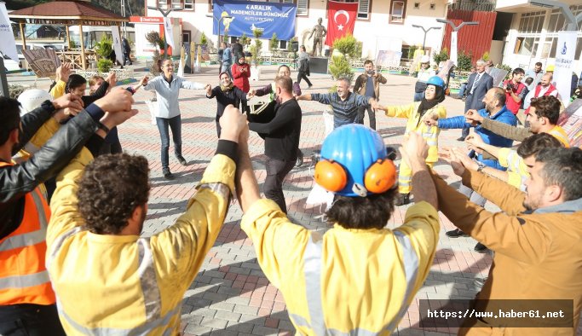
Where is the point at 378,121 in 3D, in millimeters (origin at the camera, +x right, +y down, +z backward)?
(2845, -1505, -12273)

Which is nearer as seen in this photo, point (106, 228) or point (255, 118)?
point (106, 228)

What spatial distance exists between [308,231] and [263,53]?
33.0m

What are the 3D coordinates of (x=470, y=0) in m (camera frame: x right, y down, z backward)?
(15.85, -14.76, -33.38)

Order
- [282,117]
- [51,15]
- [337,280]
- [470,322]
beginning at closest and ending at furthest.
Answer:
[337,280], [470,322], [282,117], [51,15]

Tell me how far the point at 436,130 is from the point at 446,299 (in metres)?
2.47

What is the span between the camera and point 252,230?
1.61 m

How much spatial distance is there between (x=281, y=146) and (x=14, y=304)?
307 cm

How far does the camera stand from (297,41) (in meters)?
32.8

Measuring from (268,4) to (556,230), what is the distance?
33.8m

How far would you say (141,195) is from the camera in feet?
5.13

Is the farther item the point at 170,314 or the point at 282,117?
the point at 282,117

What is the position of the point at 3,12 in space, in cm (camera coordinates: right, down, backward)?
(-357, -193, -470)

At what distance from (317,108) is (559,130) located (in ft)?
33.5

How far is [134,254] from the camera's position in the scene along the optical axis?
1.46 meters

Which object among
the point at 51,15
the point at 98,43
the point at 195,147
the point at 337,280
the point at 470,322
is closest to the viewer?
the point at 337,280

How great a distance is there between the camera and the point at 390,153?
1729 mm

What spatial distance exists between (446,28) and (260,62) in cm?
1593

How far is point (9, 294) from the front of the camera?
6.38 ft

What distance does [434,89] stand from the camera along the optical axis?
529 centimetres

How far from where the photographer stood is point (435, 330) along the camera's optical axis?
139 inches

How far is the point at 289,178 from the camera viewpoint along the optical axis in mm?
7223

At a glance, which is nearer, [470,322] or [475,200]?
[470,322]
